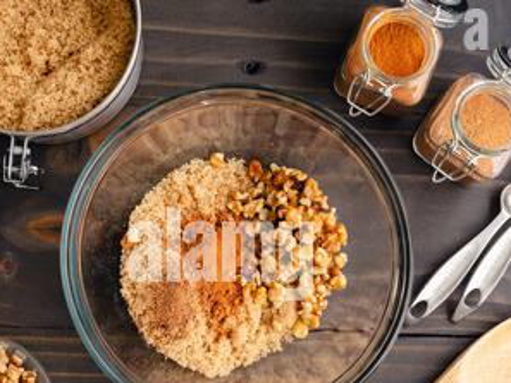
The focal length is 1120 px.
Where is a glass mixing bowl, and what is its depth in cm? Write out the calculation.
Pixel: (265, 141)
Edges: (107, 141), (372, 368)
Size in the image = sqrt((372 - 107)**2 + (368 - 141)**2) = 349 px
Physical size ~ 21.7 cm
Depth = focal length * physical size / size in the image = 1120 * 21.7 / 349 = 69.6 cm
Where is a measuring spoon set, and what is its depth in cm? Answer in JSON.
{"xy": [504, 248], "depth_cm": 70.3}
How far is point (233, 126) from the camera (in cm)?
70.0
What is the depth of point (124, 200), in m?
0.703
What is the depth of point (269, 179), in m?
0.693
